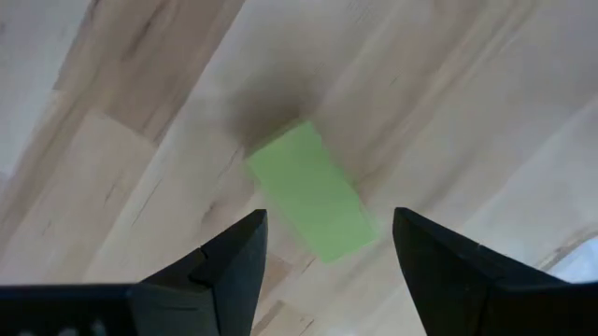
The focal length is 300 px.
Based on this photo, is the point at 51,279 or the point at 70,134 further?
the point at 51,279

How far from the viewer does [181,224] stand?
0.470 ft

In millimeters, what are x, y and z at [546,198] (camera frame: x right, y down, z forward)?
(117, 15, 146)

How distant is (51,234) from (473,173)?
0.200 metres

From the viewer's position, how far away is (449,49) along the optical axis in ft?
0.390

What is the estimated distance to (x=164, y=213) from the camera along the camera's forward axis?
0.462 ft

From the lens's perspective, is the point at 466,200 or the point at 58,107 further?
the point at 466,200

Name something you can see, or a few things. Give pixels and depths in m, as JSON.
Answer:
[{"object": "yellow-green block", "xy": [310, 192], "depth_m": 0.123}]

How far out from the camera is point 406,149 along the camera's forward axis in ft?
0.439

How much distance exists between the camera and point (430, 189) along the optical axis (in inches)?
5.57

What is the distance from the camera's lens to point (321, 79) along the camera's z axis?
12.2 cm

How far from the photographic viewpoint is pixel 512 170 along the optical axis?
0.457 ft

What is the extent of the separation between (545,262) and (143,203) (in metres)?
0.207

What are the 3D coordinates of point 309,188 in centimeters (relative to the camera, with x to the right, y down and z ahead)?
(0.2, 0.8, 12.2)

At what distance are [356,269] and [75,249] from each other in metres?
0.140

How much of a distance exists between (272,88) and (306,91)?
0.014 meters

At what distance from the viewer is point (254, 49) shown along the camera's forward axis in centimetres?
11.6
